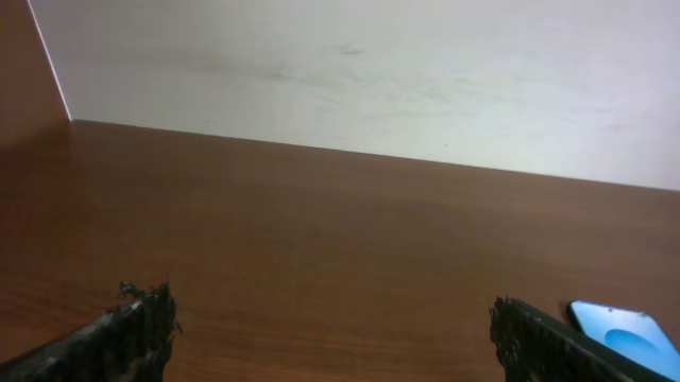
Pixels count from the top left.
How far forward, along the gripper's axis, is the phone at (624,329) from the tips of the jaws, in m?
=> That'd be 0.157m.
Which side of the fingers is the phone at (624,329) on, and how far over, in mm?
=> Probably 262mm to the right.
